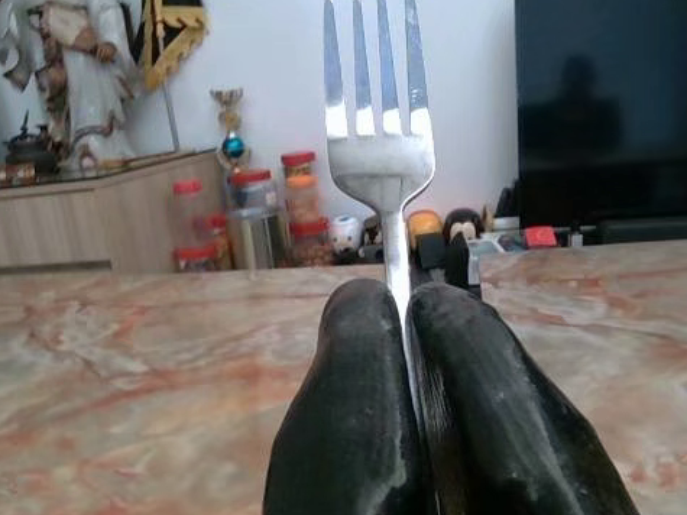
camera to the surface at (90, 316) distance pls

I'd estimate 85.6 centimetres.

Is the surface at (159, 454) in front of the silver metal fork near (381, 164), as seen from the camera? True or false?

false

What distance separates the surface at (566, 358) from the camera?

Close to 56.5 centimetres.

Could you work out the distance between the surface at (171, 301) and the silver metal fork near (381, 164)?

80.5 centimetres or so.

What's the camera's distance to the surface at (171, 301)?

It's roughly 87.9 centimetres from the lens.

